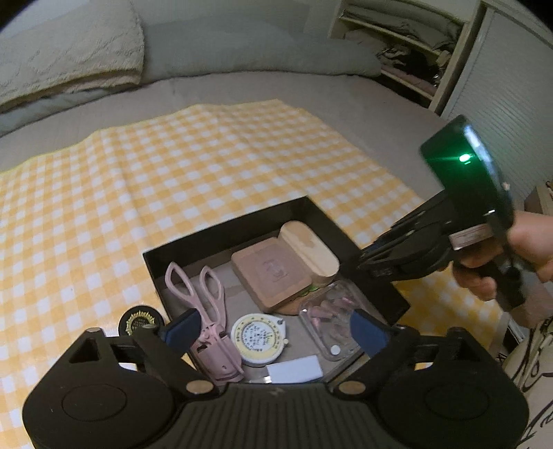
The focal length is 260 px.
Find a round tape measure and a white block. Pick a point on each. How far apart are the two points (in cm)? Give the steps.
Round tape measure: at (259, 340), depth ≈ 23.6 cm
White block: at (296, 370), depth ≈ 20.5 cm
Gap in the image plane ≈ 3.7 cm
Depth gap = 23.6 − 20.5 = 3.1 cm
Total distance = √(gap in the image plane² + depth gap²) = √(3.7² + 3.1²) = 4.8 cm
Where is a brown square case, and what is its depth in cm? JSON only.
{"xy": [273, 273], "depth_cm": 27.6}
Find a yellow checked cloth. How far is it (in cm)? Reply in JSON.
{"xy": [173, 155], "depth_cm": 41.5}
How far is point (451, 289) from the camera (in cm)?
33.6
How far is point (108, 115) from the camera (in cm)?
48.7
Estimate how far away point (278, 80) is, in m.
0.804
